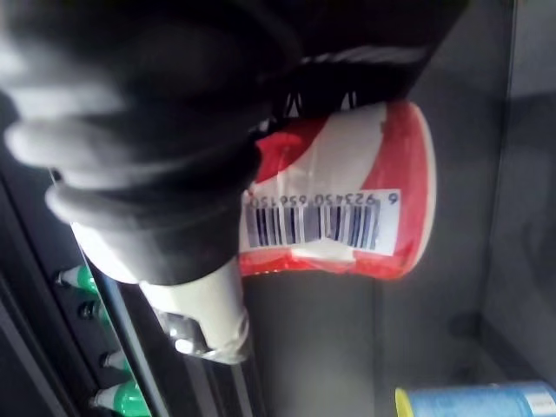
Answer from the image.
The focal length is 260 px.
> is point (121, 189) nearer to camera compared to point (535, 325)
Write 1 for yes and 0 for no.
1
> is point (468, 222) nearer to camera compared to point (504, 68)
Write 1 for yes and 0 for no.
0
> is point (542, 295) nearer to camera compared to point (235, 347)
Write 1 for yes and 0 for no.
0
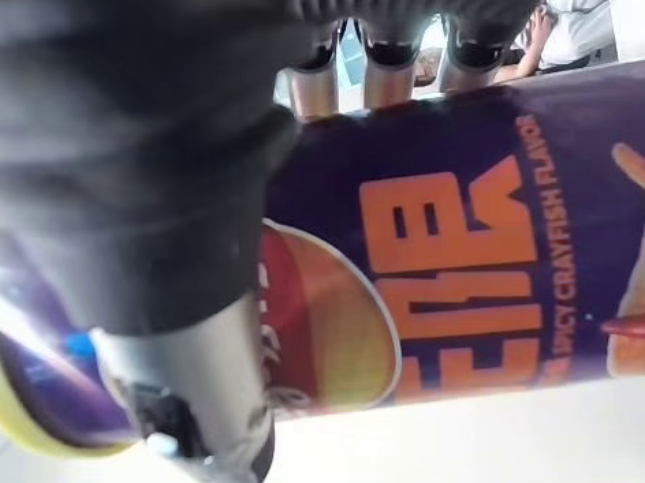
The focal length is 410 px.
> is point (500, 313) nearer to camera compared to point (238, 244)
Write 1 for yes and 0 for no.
0
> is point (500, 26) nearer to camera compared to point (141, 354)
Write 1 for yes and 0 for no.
0
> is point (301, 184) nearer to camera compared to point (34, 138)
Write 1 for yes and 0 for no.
0
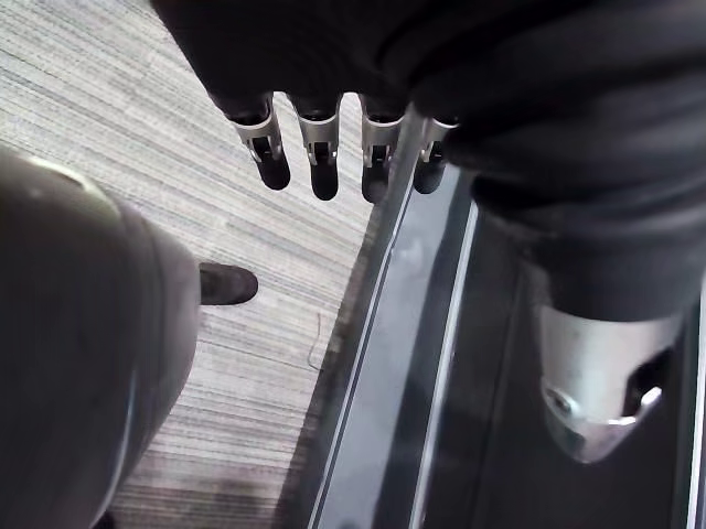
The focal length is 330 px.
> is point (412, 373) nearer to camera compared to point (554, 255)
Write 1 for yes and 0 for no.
0
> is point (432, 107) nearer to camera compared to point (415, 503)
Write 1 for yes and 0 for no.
1
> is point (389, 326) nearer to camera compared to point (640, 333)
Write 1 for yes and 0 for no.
0
